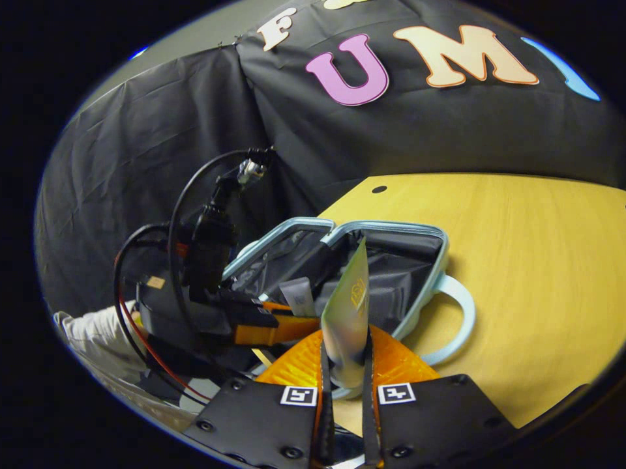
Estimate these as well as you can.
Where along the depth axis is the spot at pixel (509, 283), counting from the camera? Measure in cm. 21.1
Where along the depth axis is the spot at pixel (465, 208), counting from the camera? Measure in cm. 41.2
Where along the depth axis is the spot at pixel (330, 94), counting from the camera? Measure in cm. 61.1
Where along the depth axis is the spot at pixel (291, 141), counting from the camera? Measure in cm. 88.3
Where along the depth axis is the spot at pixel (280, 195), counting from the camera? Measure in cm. 97.3
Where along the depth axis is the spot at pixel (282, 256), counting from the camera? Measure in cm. 54.7
